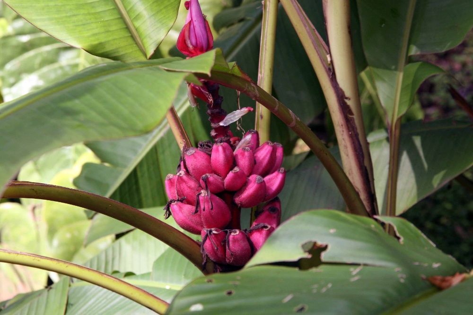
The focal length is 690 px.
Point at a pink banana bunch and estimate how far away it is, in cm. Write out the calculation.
Pixel: (227, 194)
Endpoints: (206, 253), (251, 130)
Apparent size = √((251 − 206)² + (253 − 130)²) = 131 px
True size ≈ 16.4 cm
Distance = focal length × true size ÷ apparent size = 690 × 16.4 ÷ 131 = 86.4 cm
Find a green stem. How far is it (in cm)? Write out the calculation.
Pixel: (299, 130)
Endpoints: (212, 70), (367, 213)
Apparent size = √((367 − 212)² + (213 − 70)²) = 211 px
True size ≈ 25.5 cm
Distance = focal length × true size ÷ apparent size = 690 × 25.5 ÷ 211 = 83.4 cm
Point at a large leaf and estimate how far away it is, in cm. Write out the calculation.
Pixel: (354, 244)
Endpoints: (271, 234), (460, 265)
Apparent size = √((460 − 271)² + (265 − 234)²) = 192 px
True size ≈ 19.4 cm
Distance = focal length × true size ÷ apparent size = 690 × 19.4 ÷ 192 = 69.7 cm
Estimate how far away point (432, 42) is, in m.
1.092
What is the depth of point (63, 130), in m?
0.637
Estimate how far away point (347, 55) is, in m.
0.988
